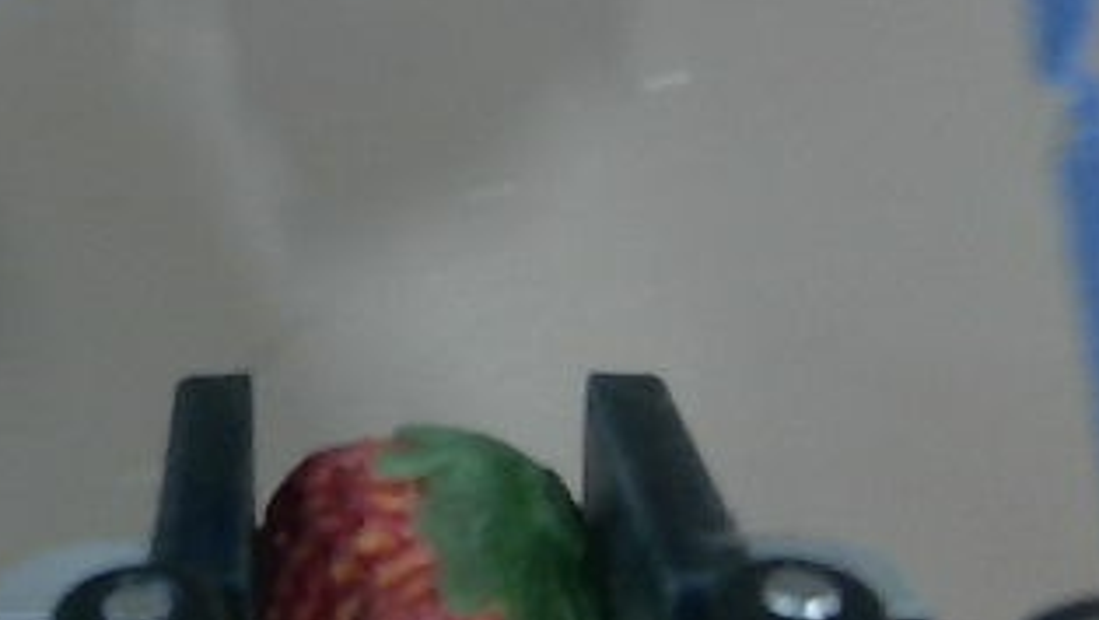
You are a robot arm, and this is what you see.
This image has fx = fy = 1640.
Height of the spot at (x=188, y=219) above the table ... 0 millimeters.
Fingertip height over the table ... 45 millimeters.
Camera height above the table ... 177 millimeters.
